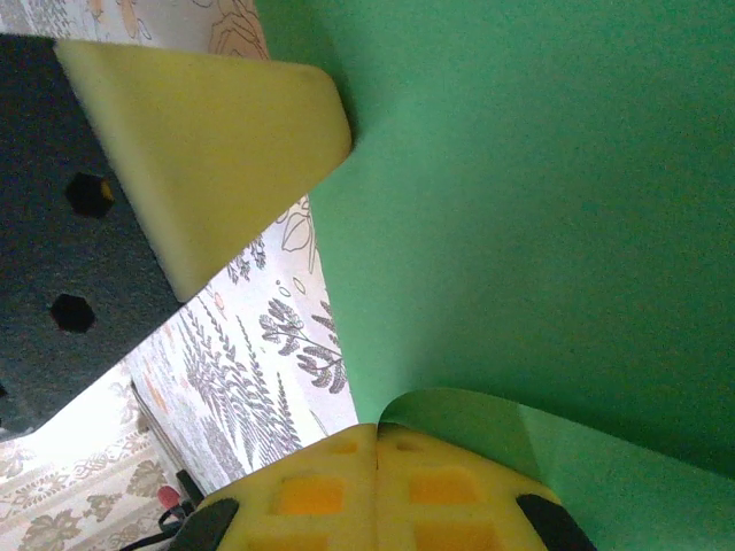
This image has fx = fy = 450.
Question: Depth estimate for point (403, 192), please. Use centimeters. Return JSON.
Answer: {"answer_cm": 7.6}

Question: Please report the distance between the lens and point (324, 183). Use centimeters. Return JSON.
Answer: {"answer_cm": 9.2}

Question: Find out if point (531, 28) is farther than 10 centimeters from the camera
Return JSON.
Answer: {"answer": false}

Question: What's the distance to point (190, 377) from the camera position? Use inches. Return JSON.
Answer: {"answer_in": 10.9}

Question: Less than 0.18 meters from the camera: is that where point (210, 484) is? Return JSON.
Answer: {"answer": false}

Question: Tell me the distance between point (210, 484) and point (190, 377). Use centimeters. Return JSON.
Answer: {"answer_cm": 14.6}

